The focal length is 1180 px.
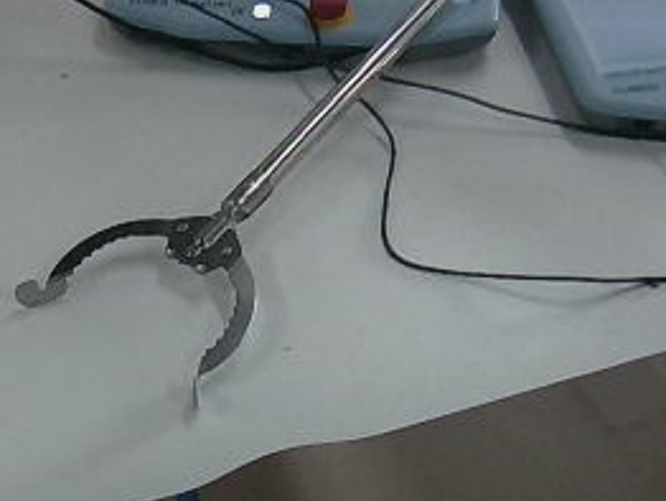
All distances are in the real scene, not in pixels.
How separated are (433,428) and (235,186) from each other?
0.251 m

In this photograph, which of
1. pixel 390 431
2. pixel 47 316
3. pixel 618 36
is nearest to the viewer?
pixel 390 431

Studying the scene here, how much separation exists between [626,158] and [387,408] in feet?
0.933

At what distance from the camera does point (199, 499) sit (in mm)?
570

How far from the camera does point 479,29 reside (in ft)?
2.886

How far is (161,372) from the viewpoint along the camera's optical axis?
66.7 centimetres

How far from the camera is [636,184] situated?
2.686ft

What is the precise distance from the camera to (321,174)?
810 millimetres

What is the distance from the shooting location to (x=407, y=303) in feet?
2.370

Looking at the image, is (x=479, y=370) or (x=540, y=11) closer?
(x=479, y=370)

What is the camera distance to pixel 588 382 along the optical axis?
0.660m

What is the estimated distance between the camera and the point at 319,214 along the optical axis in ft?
2.557

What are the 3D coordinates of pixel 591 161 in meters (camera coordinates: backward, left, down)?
(-0.832, -0.169, -0.057)

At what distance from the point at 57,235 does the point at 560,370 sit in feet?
1.052

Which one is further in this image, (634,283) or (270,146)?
(270,146)

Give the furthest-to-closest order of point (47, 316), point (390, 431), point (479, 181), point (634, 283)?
point (479, 181)
point (634, 283)
point (47, 316)
point (390, 431)

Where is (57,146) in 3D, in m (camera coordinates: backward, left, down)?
(-0.816, 0.191, -0.073)

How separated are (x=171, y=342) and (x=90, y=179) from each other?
0.529 ft

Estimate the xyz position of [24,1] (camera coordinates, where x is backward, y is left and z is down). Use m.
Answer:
(-0.937, 0.244, -0.197)

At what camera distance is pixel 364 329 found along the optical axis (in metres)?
0.703

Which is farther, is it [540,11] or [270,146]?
[540,11]

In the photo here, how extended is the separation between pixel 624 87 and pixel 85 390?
41.8 centimetres

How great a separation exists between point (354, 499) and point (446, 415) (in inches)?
3.09
